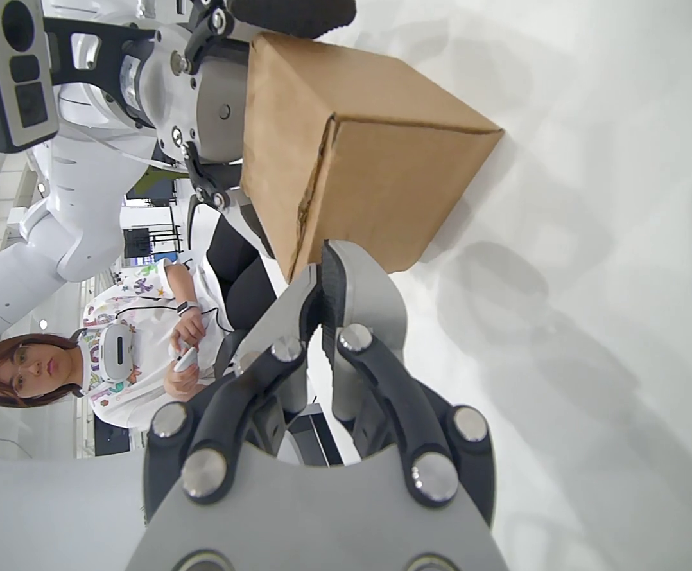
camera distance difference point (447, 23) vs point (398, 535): 7.3 centimeters
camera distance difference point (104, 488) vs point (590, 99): 25.5 centimeters
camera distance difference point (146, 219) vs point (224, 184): 410.0 centimeters
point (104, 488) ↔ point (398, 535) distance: 46.2 centimeters
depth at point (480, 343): 15.5 centimeters
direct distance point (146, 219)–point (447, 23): 520.0 centimeters
